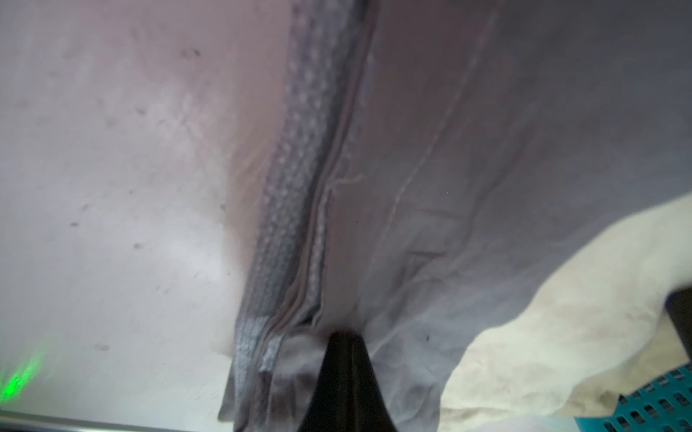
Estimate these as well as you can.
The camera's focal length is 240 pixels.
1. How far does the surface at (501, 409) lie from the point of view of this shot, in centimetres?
16.8
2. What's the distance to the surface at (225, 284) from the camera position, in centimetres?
9.4
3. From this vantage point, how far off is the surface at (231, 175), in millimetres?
71
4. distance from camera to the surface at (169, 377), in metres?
0.124
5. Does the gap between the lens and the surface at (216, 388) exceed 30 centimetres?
no
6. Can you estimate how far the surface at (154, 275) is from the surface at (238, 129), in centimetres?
6.2
